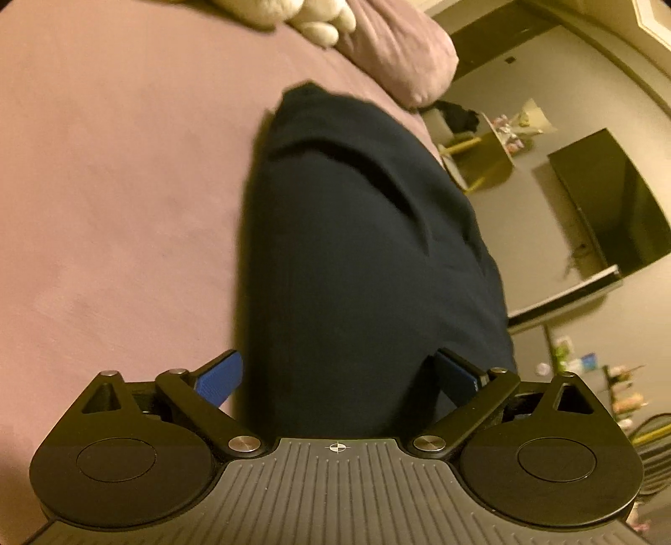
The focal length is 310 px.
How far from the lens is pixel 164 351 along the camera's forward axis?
138mm

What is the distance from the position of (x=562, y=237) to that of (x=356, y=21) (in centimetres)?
177.2

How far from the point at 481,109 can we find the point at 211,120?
284.0 cm

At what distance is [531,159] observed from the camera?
72.64 inches

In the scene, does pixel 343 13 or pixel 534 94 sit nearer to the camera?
pixel 343 13

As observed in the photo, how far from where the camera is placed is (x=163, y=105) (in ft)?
0.633

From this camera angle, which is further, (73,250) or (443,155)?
(443,155)

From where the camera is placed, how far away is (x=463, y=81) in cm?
252.5

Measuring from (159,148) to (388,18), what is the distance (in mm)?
703

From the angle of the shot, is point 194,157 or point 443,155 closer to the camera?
point 194,157

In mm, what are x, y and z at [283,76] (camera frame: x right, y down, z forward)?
(-71, -269, 348)

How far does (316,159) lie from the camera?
0.211m

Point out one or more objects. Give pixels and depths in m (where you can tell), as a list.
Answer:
- purple bed [118, 189]: 0.147 m
- dark navy garment [357, 235]
- yellow side table [482, 155]: 2.086 m
- dark TV [608, 201]

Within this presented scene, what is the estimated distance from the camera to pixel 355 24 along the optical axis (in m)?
0.520

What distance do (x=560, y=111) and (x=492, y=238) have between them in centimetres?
126.1

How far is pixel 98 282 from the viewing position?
12.4cm

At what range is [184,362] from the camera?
0.474ft

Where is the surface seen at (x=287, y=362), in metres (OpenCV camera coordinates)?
(-0.024, 0.040, 0.142)
